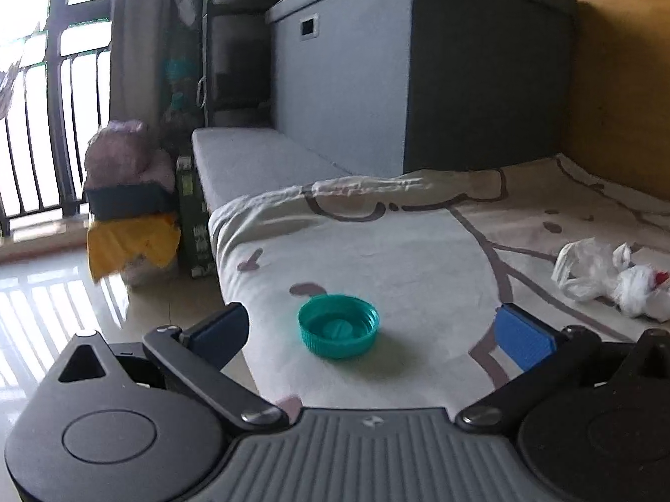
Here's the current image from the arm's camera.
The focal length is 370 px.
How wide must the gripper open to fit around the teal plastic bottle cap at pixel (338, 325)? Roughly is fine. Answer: The real-world width of the teal plastic bottle cap at pixel (338, 325) is close to 0.05m.
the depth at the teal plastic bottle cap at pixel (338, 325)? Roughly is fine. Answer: The range from the camera to the teal plastic bottle cap at pixel (338, 325) is 0.24m.
